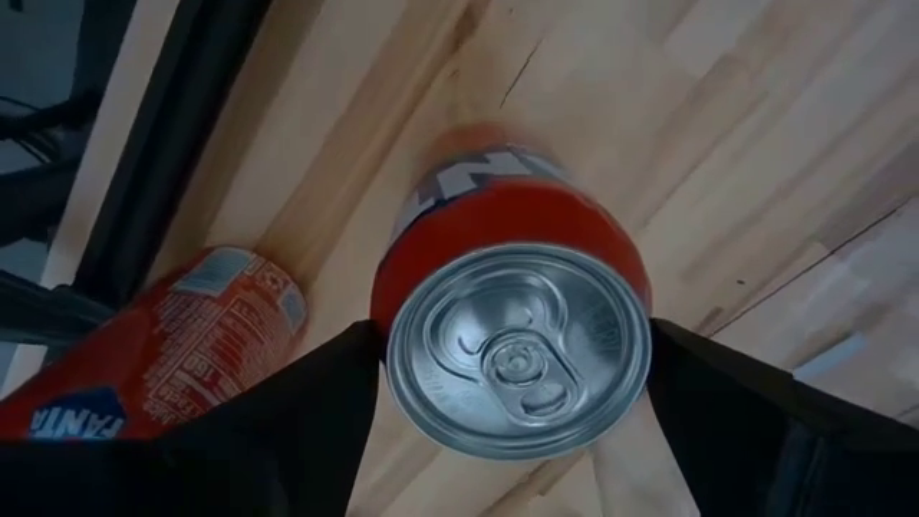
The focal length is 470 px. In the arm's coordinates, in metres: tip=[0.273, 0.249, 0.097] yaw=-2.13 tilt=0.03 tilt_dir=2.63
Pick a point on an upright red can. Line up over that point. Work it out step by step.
Upright red can: at (514, 338)
Going straight down, the gripper lands at: (506, 344)
Gap right in the picture ≈ 0.000 m
Gap up in the picture ≈ 0.007 m
Picture right, in the arm's axes = (cos(yaw), sin(yaw)) = (cos(-2.13), sin(-2.13)) = (-0.531, -0.848)
Picture up, in the arm's axes = (-sin(yaw), cos(yaw)) = (0.848, -0.531)
Move = gap right × picture right + gap up × picture up = 0.000 × (-0.531, -0.848) + 0.007 × (0.848, -0.531) = (0.006, -0.004) m
New position = tip + move = (0.273, 0.249) + (0.006, -0.004) = (0.279, 0.245) m
Length of the move = √(0.006² + (-0.004)²) = 0.007 m
Lined up to begin with (within 0.02 m)? 0.007 < 0.02, so yes
